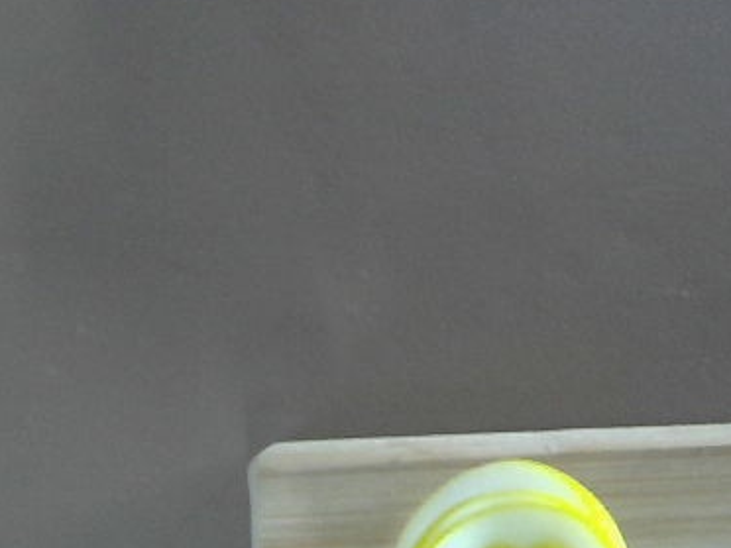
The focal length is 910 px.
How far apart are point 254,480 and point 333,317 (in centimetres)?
4.1

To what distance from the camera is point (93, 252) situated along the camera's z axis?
22.9 cm

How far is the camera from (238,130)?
8.78 inches

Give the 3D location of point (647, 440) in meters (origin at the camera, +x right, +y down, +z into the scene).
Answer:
(0.059, 0.035, 0.189)

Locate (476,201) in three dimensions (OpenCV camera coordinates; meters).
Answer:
(0.026, -0.017, 0.213)

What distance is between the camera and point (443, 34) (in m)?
0.21

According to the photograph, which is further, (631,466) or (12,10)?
(12,10)

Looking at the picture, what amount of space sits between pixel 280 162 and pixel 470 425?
7.7cm

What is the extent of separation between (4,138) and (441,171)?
11.0 cm

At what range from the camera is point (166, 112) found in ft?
0.74

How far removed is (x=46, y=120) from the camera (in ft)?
0.76

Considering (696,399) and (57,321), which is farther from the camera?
(57,321)

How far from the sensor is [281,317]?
221 mm

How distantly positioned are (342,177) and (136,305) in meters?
0.06

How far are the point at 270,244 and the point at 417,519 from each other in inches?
2.91

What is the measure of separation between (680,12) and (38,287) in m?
0.17

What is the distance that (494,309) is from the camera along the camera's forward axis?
212 mm

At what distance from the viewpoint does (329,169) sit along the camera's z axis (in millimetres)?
219

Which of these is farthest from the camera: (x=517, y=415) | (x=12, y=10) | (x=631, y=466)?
(x=12, y=10)

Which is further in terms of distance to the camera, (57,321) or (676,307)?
(57,321)

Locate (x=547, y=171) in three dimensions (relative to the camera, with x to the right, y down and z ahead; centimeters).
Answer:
(4.3, -2.4, 21.0)

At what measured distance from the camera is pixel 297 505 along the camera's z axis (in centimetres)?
20.1

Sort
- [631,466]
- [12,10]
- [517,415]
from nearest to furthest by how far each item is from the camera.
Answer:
1. [631,466]
2. [517,415]
3. [12,10]
